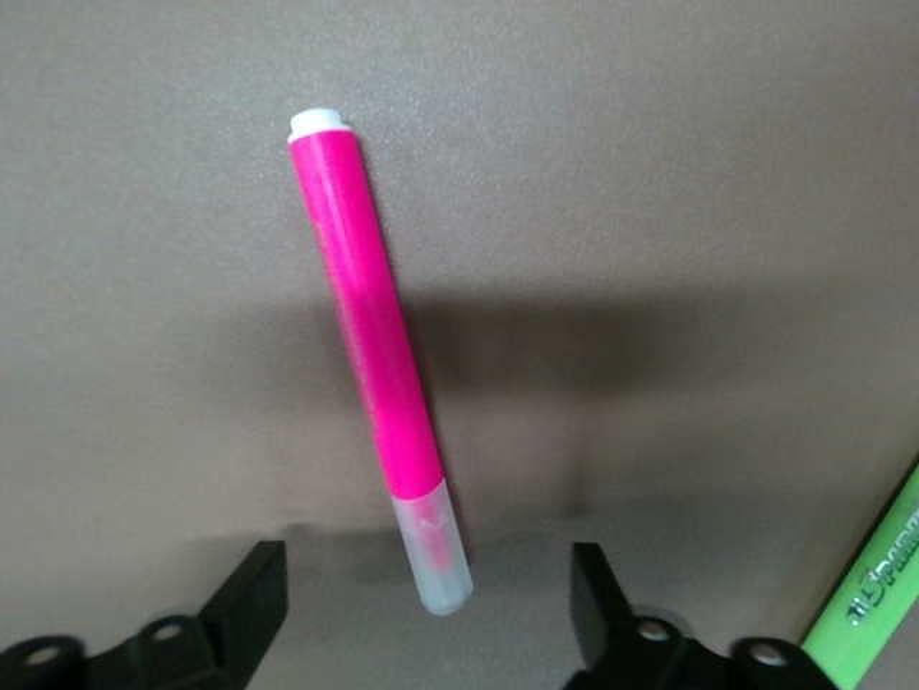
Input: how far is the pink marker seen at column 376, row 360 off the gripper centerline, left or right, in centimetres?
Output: left: 1.1
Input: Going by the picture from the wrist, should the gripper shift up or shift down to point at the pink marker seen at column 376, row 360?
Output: up
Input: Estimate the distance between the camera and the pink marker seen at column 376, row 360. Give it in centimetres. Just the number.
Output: 13.8
